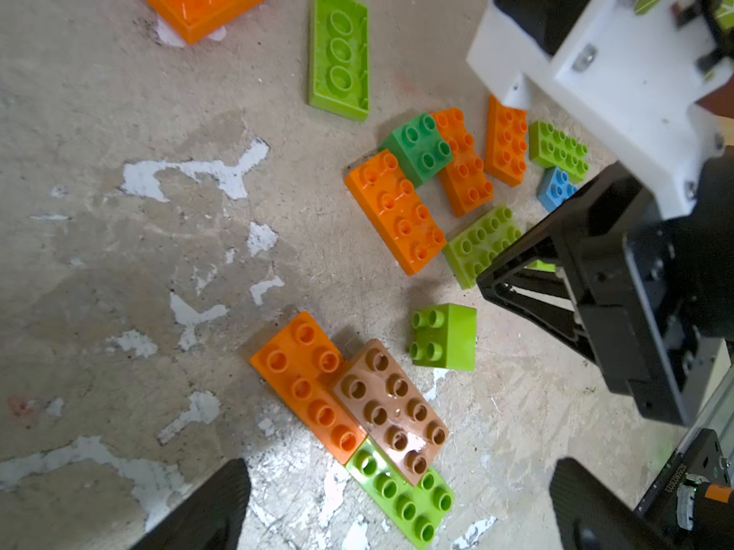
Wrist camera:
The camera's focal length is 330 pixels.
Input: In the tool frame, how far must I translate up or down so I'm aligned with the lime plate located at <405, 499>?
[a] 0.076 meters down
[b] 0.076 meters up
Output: a
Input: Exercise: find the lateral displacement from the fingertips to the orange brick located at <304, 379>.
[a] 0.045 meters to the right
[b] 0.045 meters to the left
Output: b
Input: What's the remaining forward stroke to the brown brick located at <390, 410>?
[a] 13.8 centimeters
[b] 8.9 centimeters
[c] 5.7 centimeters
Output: c
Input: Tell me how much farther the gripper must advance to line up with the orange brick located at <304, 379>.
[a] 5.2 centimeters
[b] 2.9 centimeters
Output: a
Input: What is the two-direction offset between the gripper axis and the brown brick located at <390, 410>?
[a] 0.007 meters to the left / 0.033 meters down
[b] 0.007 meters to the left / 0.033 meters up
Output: a
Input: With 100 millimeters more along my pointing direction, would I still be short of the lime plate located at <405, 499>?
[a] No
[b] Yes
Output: a
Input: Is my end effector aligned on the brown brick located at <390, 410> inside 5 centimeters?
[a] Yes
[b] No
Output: a
